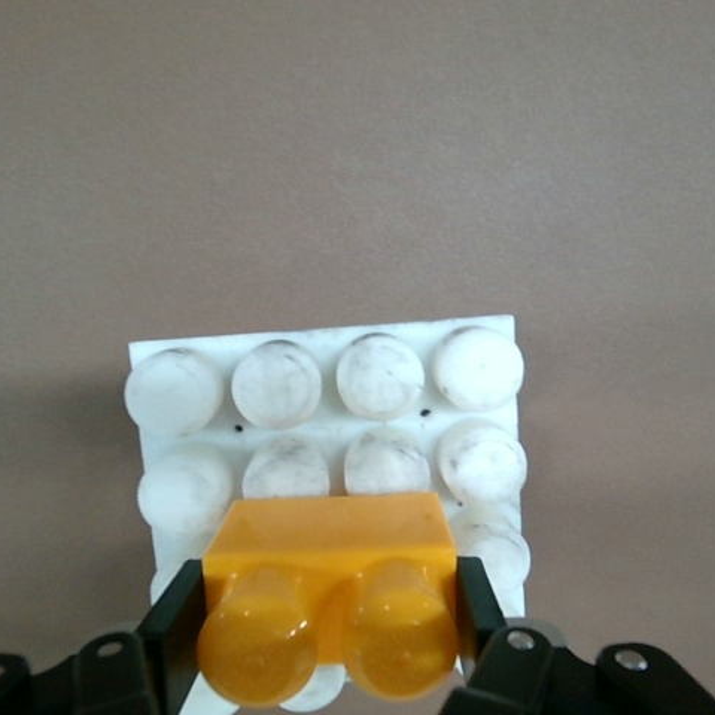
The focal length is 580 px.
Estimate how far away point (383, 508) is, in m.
0.161
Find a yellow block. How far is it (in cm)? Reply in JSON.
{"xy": [325, 580], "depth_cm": 13.7}
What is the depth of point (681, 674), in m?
0.100
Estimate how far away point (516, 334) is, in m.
0.202
